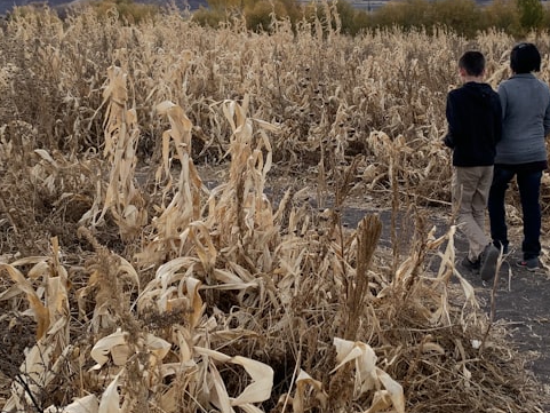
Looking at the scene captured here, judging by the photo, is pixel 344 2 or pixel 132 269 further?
pixel 344 2

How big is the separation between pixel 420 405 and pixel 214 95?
6.19m

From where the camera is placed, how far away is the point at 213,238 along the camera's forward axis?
3.15 m

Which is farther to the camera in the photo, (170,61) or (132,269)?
(170,61)

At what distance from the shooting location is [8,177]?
454 cm

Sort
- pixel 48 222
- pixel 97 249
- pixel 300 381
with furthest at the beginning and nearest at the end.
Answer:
pixel 48 222 → pixel 300 381 → pixel 97 249

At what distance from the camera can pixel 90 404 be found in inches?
79.9

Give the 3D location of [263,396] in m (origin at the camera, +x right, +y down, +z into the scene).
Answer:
(-0.03, 0.58, 2.08)

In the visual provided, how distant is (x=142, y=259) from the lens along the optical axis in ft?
10.1

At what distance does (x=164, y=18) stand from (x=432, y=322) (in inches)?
417

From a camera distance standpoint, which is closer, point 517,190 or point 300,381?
point 300,381

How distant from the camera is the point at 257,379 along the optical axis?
2137 millimetres

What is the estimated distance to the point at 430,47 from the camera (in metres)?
11.2

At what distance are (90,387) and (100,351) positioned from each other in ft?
0.50

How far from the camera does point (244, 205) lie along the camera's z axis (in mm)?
3136

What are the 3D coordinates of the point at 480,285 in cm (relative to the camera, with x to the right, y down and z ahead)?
(142, 54, 442)

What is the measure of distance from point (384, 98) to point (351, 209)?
235cm

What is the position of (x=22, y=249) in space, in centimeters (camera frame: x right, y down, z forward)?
(-124, 21, 339)

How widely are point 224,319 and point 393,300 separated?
756mm

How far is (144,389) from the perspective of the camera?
1689 mm

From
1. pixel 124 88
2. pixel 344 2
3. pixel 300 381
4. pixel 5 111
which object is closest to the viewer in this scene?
pixel 300 381

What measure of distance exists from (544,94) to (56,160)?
11.8 ft

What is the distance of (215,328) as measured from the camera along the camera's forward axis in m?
2.70
